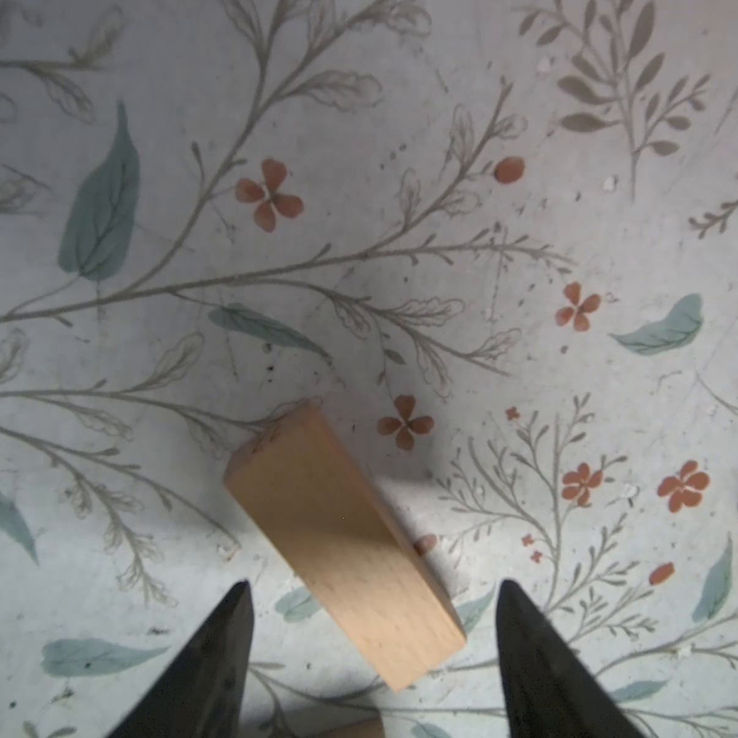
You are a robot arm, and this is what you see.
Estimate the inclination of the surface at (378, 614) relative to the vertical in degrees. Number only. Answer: 89
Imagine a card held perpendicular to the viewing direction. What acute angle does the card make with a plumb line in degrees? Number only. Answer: 75
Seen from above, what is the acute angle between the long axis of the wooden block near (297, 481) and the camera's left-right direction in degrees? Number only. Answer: 57
